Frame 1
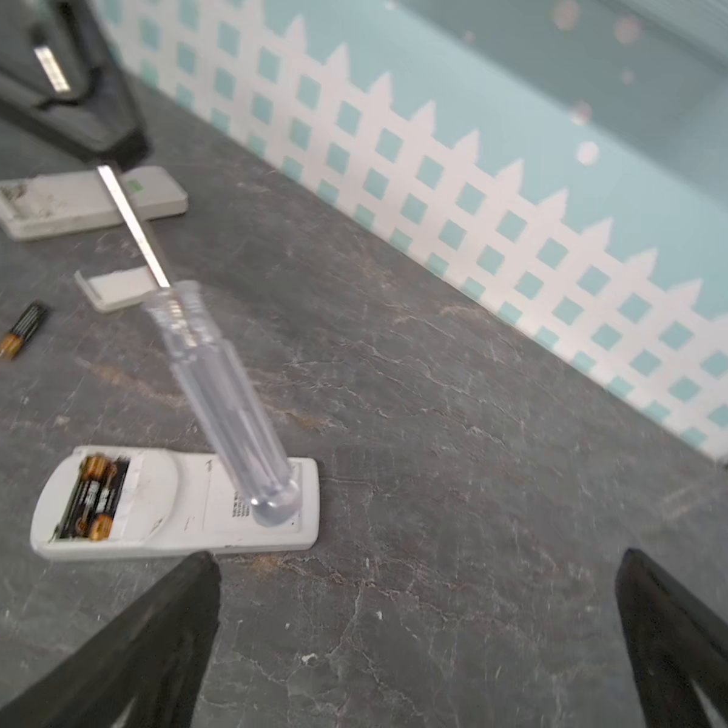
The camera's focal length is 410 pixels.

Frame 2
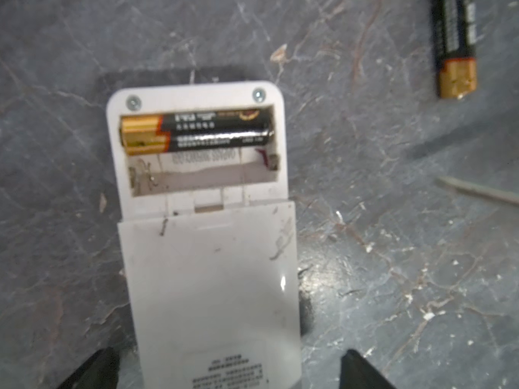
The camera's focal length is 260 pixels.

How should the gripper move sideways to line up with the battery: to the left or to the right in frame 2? Right.
